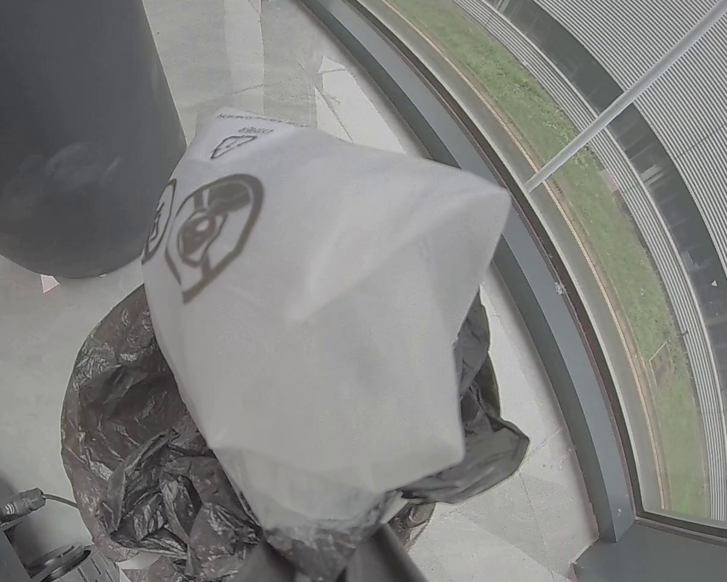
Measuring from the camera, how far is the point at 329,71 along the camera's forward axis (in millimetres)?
576

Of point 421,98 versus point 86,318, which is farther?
point 421,98

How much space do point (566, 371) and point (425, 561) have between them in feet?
1.157

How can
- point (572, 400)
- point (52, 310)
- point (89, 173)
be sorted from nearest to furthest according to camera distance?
point (89, 173), point (52, 310), point (572, 400)

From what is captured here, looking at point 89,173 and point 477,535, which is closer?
point 89,173

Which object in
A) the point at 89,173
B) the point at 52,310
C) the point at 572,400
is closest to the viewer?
the point at 89,173

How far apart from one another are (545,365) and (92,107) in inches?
26.01

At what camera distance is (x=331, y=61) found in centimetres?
58.8

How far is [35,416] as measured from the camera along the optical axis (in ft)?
0.917

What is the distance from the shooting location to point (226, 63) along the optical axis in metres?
0.537

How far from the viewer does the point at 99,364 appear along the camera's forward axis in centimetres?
13.2

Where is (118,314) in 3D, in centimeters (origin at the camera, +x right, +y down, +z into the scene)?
(-14.1, 1.1, 14.8)

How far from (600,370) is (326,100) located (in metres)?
0.672

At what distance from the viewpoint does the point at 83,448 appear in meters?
0.119

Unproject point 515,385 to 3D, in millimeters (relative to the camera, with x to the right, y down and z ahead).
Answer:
(243, 142, 461)

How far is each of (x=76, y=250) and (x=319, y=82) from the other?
0.522 m

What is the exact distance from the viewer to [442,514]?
38.1 cm

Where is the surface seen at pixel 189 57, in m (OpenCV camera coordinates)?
(-0.350, -0.513, 0.528)

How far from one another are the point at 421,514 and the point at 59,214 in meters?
0.401

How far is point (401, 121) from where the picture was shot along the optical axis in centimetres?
56.5

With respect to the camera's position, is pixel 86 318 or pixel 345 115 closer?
pixel 86 318

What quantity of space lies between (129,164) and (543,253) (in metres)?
0.585

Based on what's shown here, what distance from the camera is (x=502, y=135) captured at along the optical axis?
51.0cm
